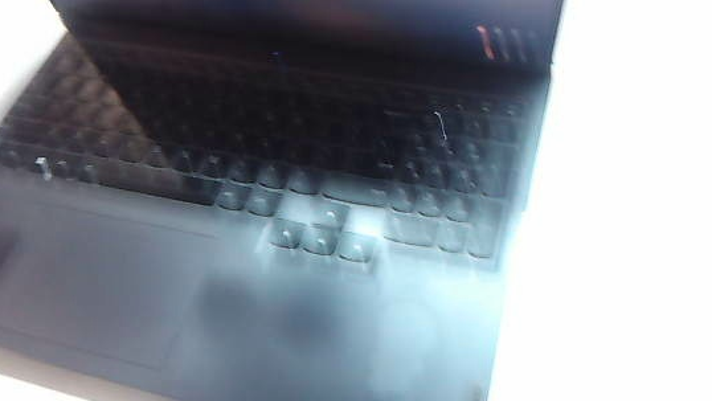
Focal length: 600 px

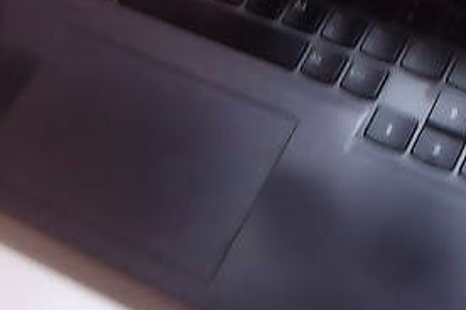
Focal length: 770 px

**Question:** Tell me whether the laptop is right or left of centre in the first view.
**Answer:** Left

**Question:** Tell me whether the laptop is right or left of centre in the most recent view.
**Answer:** Right

